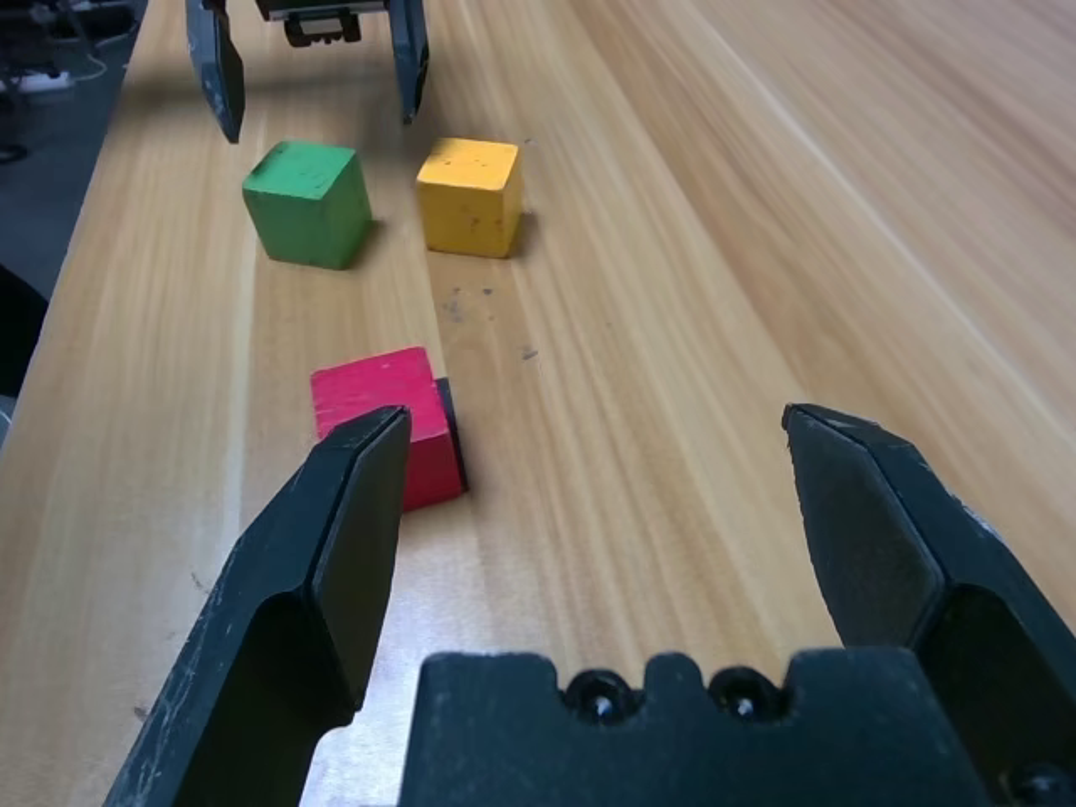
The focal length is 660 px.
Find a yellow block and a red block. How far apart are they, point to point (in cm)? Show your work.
Yellow block: at (473, 177), depth ≈ 29.2 cm
Red block: at (394, 379), depth ≈ 21.8 cm
Difference in the image plane ≈ 9.4 cm
Depth difference = 29.2 - 21.8 = 7.4 cm
Distance = √(difference in the image plane² + depth difference²) = √(9.4² + 7.4²) = 12.0 cm
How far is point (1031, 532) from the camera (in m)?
0.224
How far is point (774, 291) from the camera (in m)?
0.301
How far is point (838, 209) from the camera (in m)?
0.338
